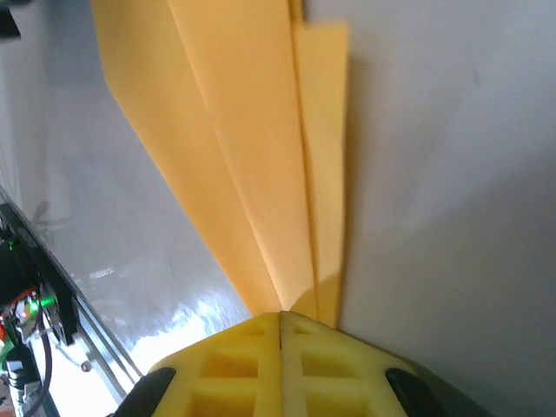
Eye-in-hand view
Range to the surface at [85, 379]?
A: 1.045 meters
B: 0.332 meters
C: 0.589 meters
D: 0.187 meters
B
Range to the surface at [253, 261]?
A: 0.095 meters
B: 0.151 meters
A
Range to the surface at [230, 294]?
A: 0.212 meters
B: 0.110 meters
B
Range to the surface at [115, 400]?
A: 0.131 meters
B: 0.267 meters
B
